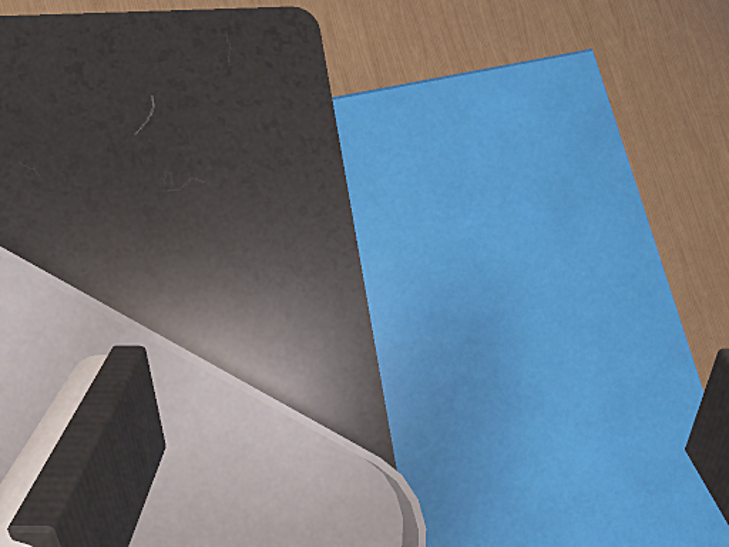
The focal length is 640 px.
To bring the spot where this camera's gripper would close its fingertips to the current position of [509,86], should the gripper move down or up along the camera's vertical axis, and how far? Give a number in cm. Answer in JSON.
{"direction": "up", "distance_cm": 10.1}

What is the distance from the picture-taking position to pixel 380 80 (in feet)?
4.030

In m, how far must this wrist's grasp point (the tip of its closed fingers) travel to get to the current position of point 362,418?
0.135

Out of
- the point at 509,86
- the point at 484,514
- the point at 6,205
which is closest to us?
the point at 6,205

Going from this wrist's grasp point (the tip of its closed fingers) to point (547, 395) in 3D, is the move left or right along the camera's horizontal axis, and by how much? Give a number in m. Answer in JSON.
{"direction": "right", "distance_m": 0.063}

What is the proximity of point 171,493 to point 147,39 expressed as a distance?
16.3cm

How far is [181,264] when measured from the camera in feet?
0.754

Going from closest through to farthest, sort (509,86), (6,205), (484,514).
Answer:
(6,205)
(484,514)
(509,86)

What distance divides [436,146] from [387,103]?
0.085ft

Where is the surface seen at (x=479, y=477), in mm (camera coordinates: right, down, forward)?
(44, 78, 246)

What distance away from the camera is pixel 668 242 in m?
1.333

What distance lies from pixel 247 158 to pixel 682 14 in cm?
150.2

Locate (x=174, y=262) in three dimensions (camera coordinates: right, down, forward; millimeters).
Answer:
(-68, -4, 229)

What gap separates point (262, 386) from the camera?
231 mm

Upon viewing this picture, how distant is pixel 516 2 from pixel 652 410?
124.2 centimetres

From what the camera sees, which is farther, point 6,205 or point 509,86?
point 509,86

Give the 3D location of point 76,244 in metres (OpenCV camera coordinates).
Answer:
(-0.100, -0.010, 0.222)

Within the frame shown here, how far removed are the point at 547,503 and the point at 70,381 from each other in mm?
206

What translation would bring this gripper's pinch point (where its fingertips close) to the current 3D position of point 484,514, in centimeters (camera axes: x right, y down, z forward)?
(3.5, 7.1, 13.7)

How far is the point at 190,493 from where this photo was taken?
21.7cm

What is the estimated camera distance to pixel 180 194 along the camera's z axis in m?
0.233

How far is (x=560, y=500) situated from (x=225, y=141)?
0.622ft

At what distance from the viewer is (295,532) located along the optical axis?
0.733ft

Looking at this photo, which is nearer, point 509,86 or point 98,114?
point 98,114

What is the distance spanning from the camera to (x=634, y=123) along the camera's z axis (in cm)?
135.5

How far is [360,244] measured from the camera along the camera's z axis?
247 mm

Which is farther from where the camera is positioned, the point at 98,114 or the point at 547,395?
the point at 547,395
